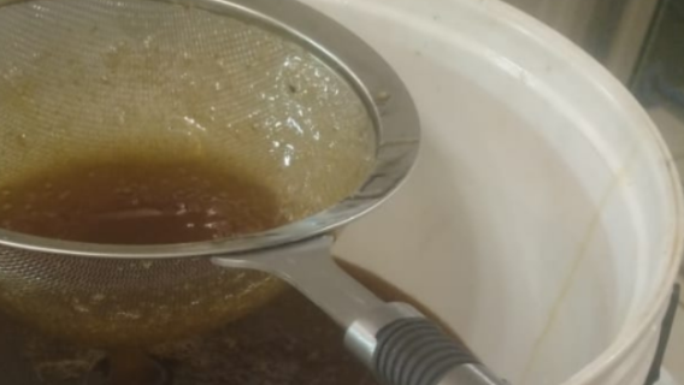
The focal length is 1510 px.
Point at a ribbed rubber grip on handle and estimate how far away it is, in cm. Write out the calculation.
Pixel: (416, 359)
Edge pixels: (375, 372), (461, 345)
Span in the image = √((461 − 375)² + (372 − 345)²) = 90 px
Actual span ≈ 2.1 cm
Depth = focal length × actual span / span in the image = 1510 × 2.1 / 90 = 35.2 cm
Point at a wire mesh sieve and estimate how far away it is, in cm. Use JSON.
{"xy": [112, 95], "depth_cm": 53.3}
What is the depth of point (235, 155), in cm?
53.1
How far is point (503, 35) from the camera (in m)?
0.478
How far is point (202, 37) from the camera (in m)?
0.513
